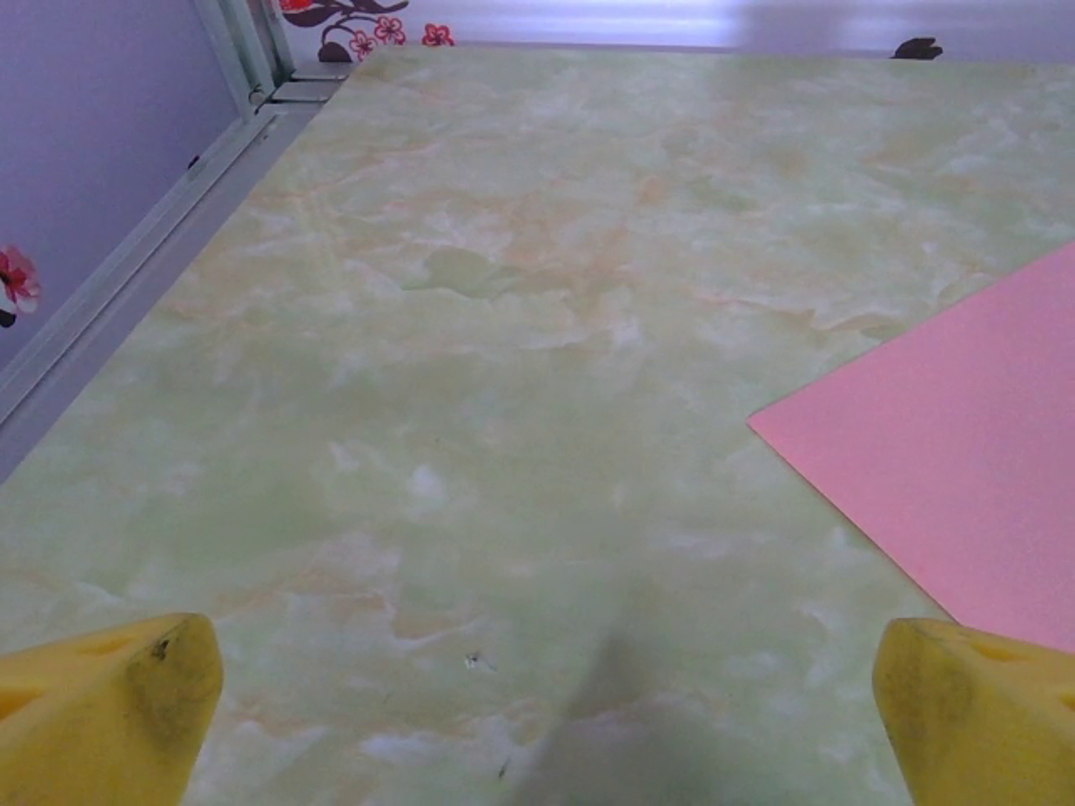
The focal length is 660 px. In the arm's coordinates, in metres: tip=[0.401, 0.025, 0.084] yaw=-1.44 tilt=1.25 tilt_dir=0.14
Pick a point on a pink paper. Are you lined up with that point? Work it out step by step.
Pink paper: pixel (938, 437)
Where the gripper would land, going straight down: (558, 748)
Offset right in the image ≈ 0.115 m
Offset up in the image ≈ 0.085 m
Image right, in the arm's axes = (cos(yaw), sin(yaw)) = (cos(-1.44), sin(-1.44)) = (0.130, -0.991)
Image up, in the arm's axes = (-sin(yaw), cos(yaw)) = (0.991, 0.130)
Move = offset right * image right + offset up * image up = 0.115 * (0.130, -0.991) + 0.085 * (0.991, 0.130) = (0.099, -0.103) m
New position = tip + move = (0.401, 0.025) + (0.099, -0.103) = (0.500, -0.078) m
Length of the move = sqrt(0.099^2 + (-0.103)^2) = 0.143 m
Lined up (within 0.02 m)? 0.143 >= 0.02, so no
